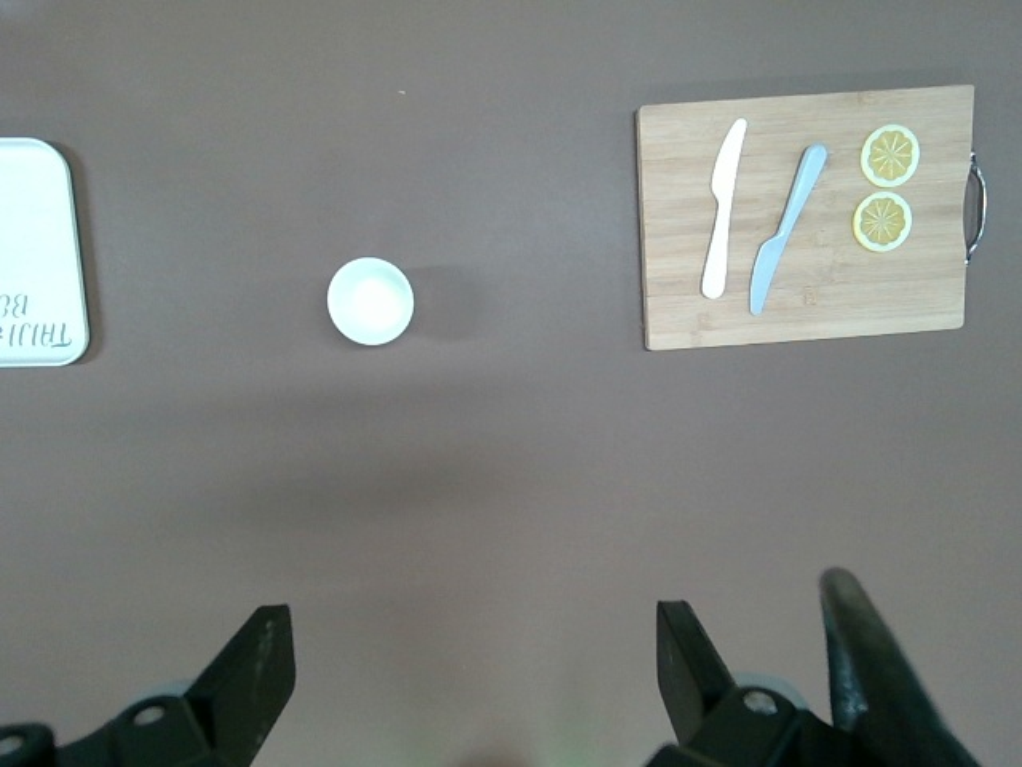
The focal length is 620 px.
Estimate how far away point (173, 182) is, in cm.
60.9
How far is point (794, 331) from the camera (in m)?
0.633
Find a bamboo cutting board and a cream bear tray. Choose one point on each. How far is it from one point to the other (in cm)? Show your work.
Bamboo cutting board: pixel (808, 218), depth ≈ 61.5 cm
Cream bear tray: pixel (32, 242), depth ≈ 61.1 cm
Difference in the image plane ≈ 77.6 cm
Depth difference = 61.5 - 61.1 = 0.4 cm
Distance = sqrt(difference in the image plane^2 + depth difference^2) = sqrt(77.6^2 + 0.4^2) = 77.6 cm
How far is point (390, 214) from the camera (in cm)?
61.8
